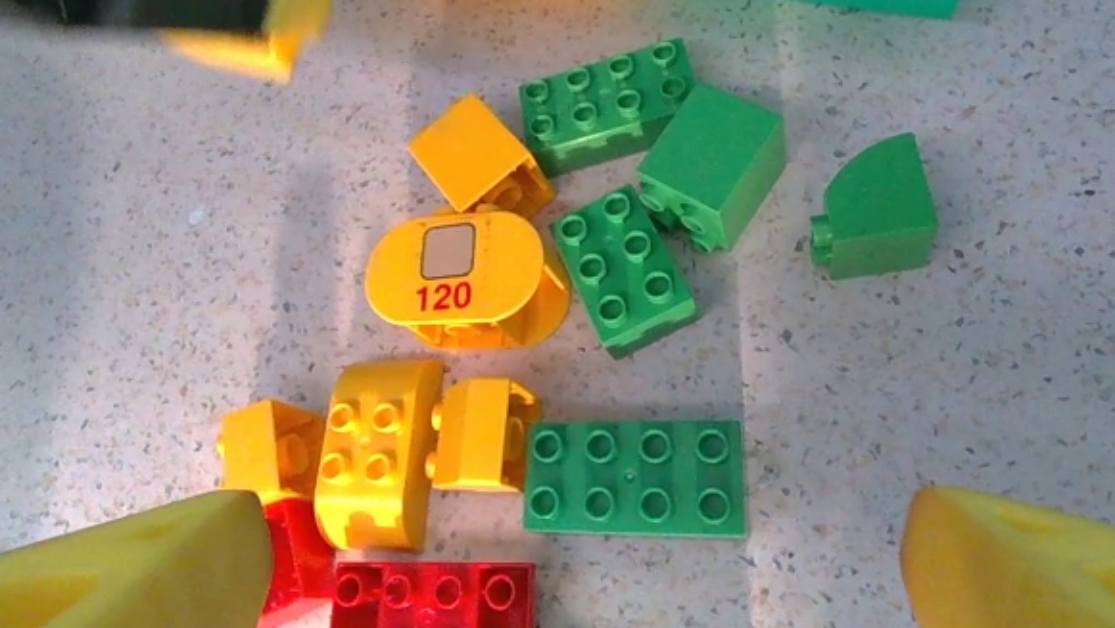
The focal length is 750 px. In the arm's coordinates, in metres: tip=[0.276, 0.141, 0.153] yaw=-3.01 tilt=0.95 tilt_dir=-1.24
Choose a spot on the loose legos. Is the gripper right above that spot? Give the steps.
Loose legos: pixel (618, 271)
Spot straight below the gripper: (712, 580)
Gap right in the picture ≈ -0.020 m
Gap up in the picture ≈ 0.091 m
Picture right, in the arm's axes = (cos(yaw), sin(yaw)) = (cos(-3.01), sin(-3.01)) = (-0.991, -0.131)
Picture up, in the arm's axes = (-sin(yaw), cos(yaw)) = (0.131, -0.991)
Move = gap right × picture right + gap up × picture up = -0.020 × (-0.991, -0.131) + 0.091 × (0.131, -0.991) = (0.032, -0.088) m
Goal = tip + move = (0.276, 0.141) + (0.032, -0.088) = (0.308, 0.053) m
Length of the move = √(0.032² + (-0.088)²) = 0.094 m
Lined up (within 0.02 m)? 0.094 ≥ 0.02, so no
